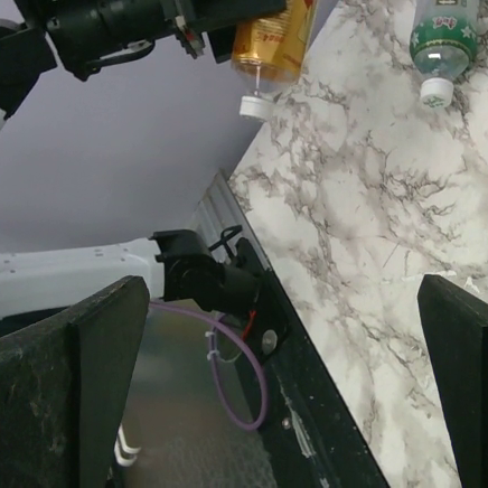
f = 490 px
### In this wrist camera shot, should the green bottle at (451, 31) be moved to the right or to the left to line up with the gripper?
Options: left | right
left

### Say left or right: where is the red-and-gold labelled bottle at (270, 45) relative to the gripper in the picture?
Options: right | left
left

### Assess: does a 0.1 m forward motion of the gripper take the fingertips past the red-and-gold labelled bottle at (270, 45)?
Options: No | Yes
No

